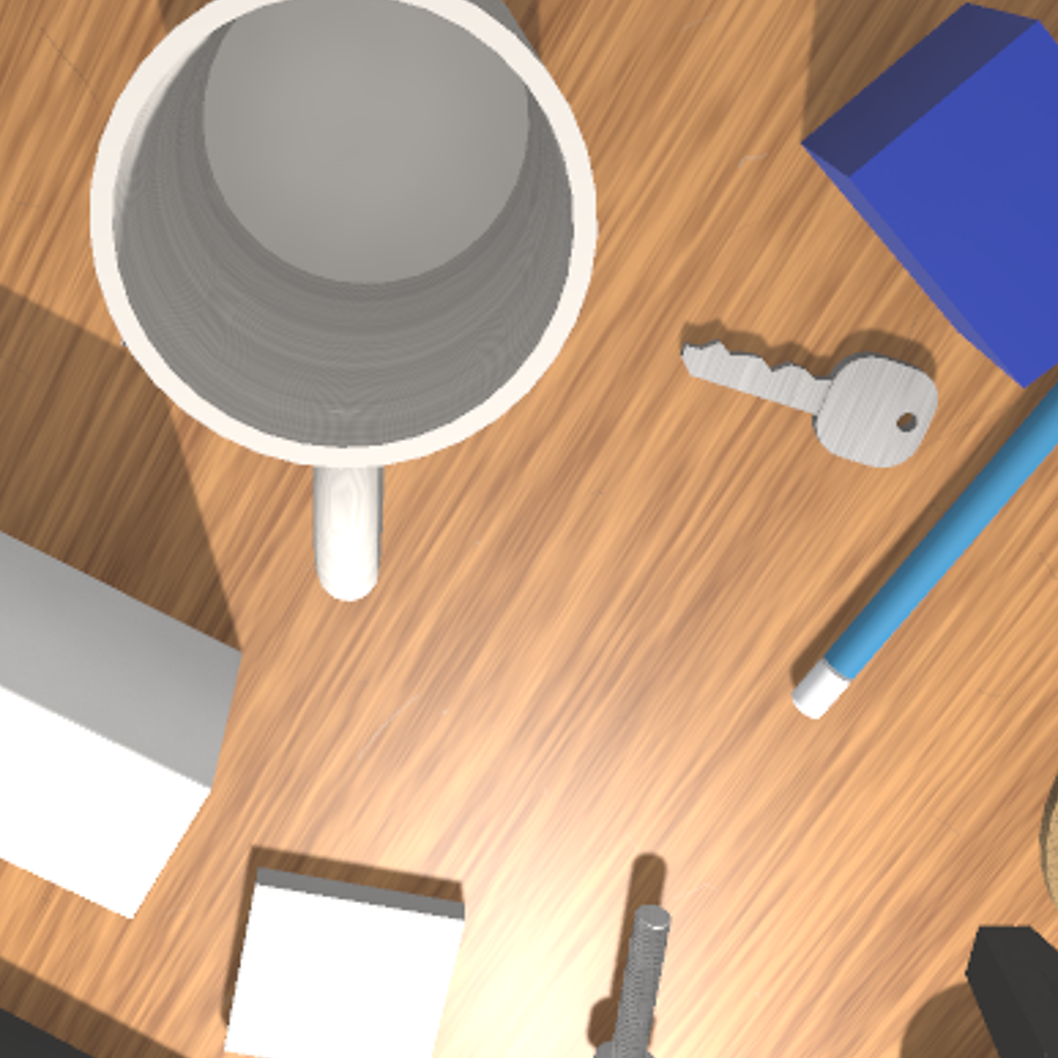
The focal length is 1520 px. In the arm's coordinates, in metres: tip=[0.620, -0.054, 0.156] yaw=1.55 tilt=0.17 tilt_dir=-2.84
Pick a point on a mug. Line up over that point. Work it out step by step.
Mug: pixel (345, 222)
Going straight down, the gripper lands at: (390, 301)
Gap right in the image ≈ -0.008 m
Gap up in the image ≈ 0.016 m
Image right, in the arm's axes = (cos(yaw), sin(yaw)) = (cos(1.55), sin(1.55)) = (0.021, 1.000)
Image up, in the arm's axes = (-sin(yaw), cos(yaw)) = (-1.000, 0.021)
Move = gap right × image right + gap up × image up = -0.008 × (0.021, 1.000) + 0.016 × (-1.000, 0.021) = (-0.016, -0.008) m
New position = tip + move = (0.620, -0.054) + (-0.016, -0.008) = (0.604, -0.062) m
Distance to move = √((-0.016)² + (-0.008)²) = 0.018 m
Lined up before moving (within 0.02 m)? 0.018 < 0.02, so yes
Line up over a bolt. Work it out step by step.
Bolt: pixel (635, 1007)
Going straight down, the gripper lands at: (390, 301)
Gap right in the image ≈ 0.056 m
Gap up in the image ≈ -0.160 m
Image right, in the arm's axes = (cos(yaw), sin(yaw)) = (cos(1.55), sin(1.55)) = (0.021, 1.000)
Image up, in the arm's axes = (-sin(yaw), cos(yaw)) = (-1.000, 0.021)
Move = gap right × image right + gap up × image up = 0.056 × (0.021, 1.000) + (-0.160) × (-1.000, 0.021) = (0.161, 0.053) m
New position = tip + move = (0.620, -0.054) + (0.161, 0.053) = (0.781, -0.001) m
Distance to move = √(0.161² + 0.053²) = 0.169 m
Lined up before moving (within 0.02 m)? 0.169 ≥ 0.02, so no
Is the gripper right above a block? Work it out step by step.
Block: pixel (31, 714)
Going straight down, the gripper lands at: (390, 301)
Gap right in the image ≈ -0.063 m
Gap up in the image ≈ -0.063 m
Image right, in the arm's axes = (cos(yaw), sin(yaw)) = (cos(1.55), sin(1.55)) = (0.021, 1.000)
Image up, in the arm's axes = (-sin(yaw), cos(yaw)) = (-1.000, 0.021)
Move = gap right × image right + gap up × image up = -0.063 × (0.021, 1.000) + (-0.063) × (-1.000, 0.021) = (0.062, -0.064) m
New position = tip + move = (0.620, -0.054) + (0.062, -0.064) = (0.682, -0.118) m
Distance to move = √(0.062² + (-0.064)²) = 0.089 m
Lined up (within 0.02 m)? 0.089 ≥ 0.02, so no
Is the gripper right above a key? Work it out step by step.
Key: pixel (835, 400)
Going straight down, the gripper lands at: (390, 301)
Gap right in the image ≈ 0.087 m
Gap up in the image ≈ -0.018 m
Image right, in the arm's axes = (cos(yaw), sin(yaw)) = (cos(1.55), sin(1.55)) = (0.021, 1.000)
Image up, in the arm's axes = (-sin(yaw), cos(yaw)) = (-1.000, 0.021)
Move = gap right × image right + gap up × image up = 0.087 × (0.021, 1.000) + (-0.018) × (-1.000, 0.021) = (0.020, 0.087) m
New position = tip + move = (0.620, -0.054) + (0.020, 0.087) = (0.640, 0.033) m
Distance to move = √(0.020² + 0.087²) = 0.089 m
Lined up (within 0.02 m)? 0.089 ≥ 0.02, so no
